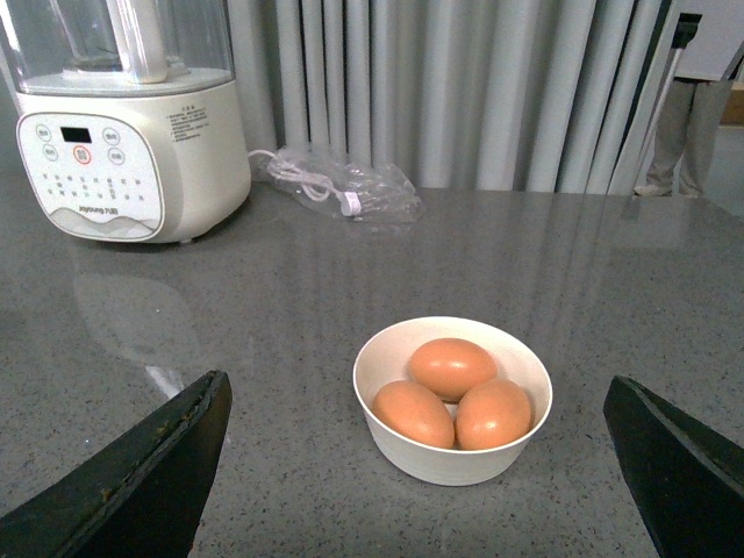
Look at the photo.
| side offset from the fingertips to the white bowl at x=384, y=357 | Left: 0.1 cm |
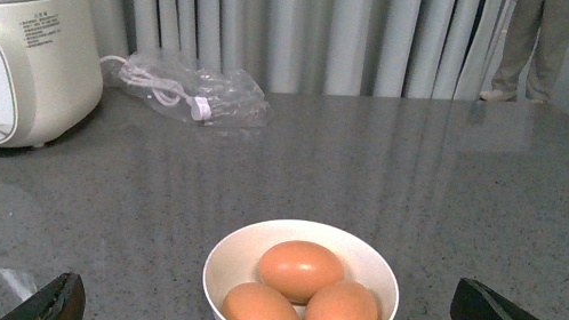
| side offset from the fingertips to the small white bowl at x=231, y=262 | Left: 0.3 cm |
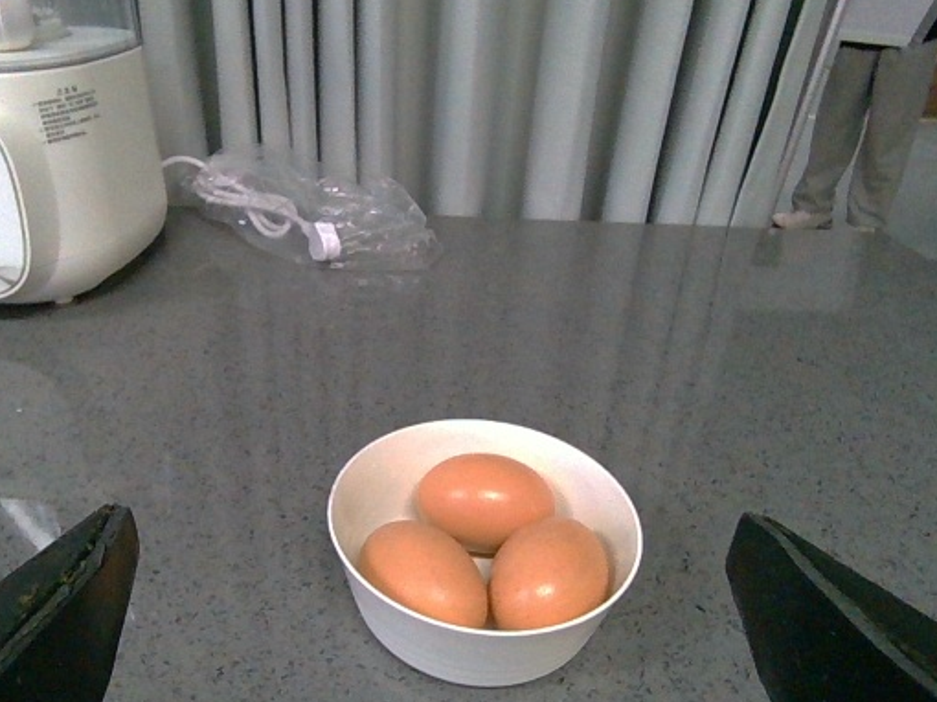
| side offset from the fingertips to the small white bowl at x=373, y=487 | Left: 0.3 cm |
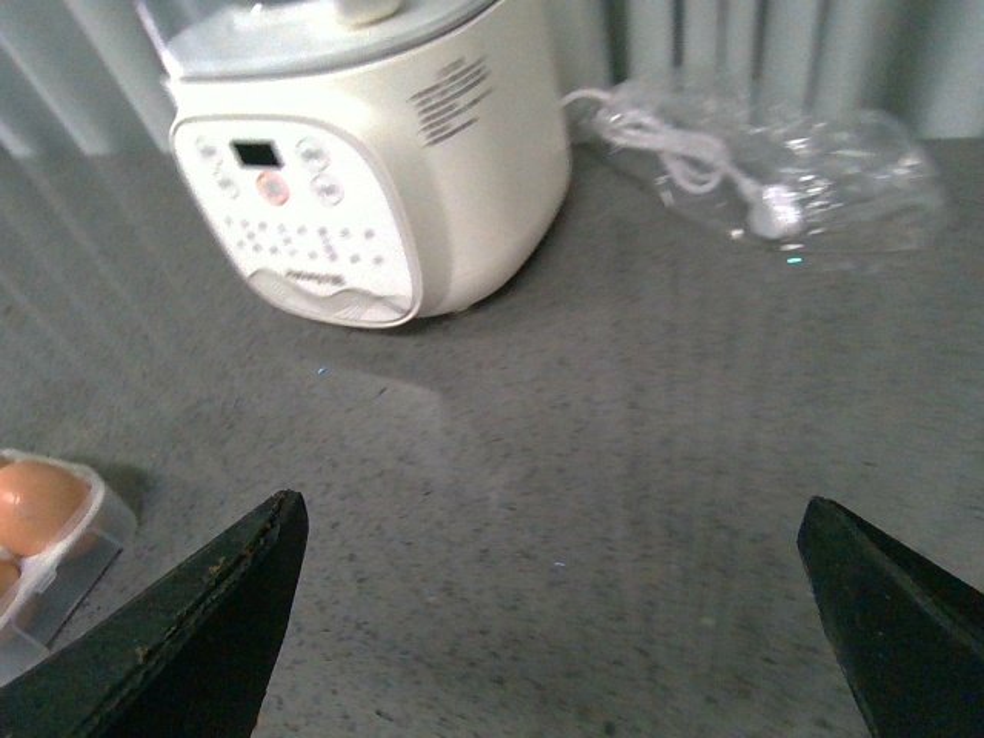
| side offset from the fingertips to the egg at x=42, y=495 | Left: 22.3 cm |
